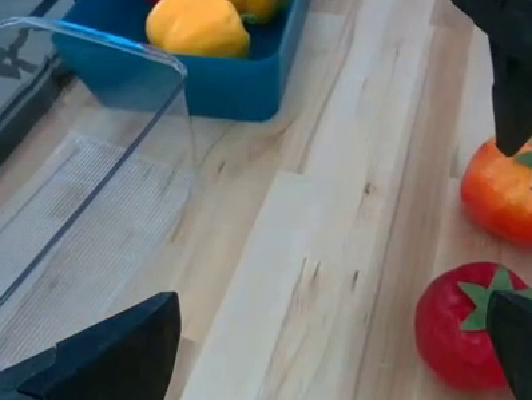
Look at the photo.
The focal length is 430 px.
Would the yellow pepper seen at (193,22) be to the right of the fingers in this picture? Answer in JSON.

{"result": false}

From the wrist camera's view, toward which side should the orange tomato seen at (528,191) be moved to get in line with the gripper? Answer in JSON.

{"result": "left"}

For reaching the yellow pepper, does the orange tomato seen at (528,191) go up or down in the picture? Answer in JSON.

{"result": "up"}

